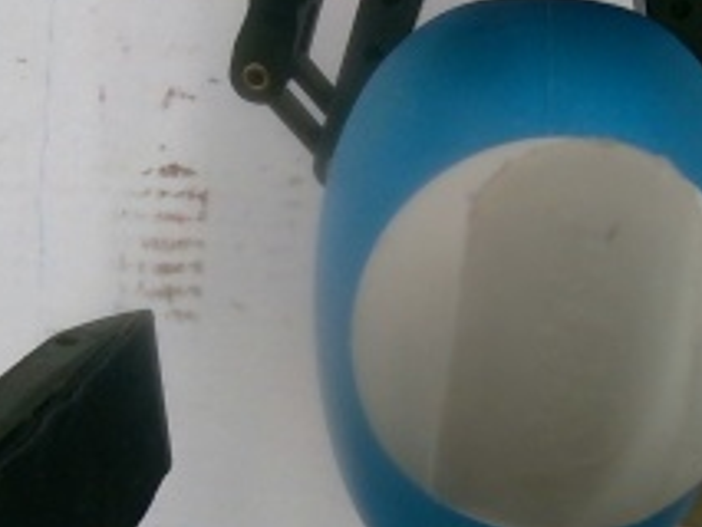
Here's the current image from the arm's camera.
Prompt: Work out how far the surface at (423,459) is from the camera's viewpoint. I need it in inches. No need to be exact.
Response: 2 inches.

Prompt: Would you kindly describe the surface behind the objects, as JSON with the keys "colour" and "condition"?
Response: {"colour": "white", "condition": "marked"}

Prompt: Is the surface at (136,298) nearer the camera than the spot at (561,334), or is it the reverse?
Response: The spot at (561,334).

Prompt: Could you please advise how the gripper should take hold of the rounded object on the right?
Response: Close the jaws gently and evenly around its curved sides, as its smooth surface might slip.

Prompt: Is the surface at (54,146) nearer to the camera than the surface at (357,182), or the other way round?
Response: The surface at (357,182).

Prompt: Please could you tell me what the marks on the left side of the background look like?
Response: Rows of short reddish-brown smudges

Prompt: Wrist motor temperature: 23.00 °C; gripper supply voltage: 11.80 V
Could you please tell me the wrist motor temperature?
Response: 23.00 °C

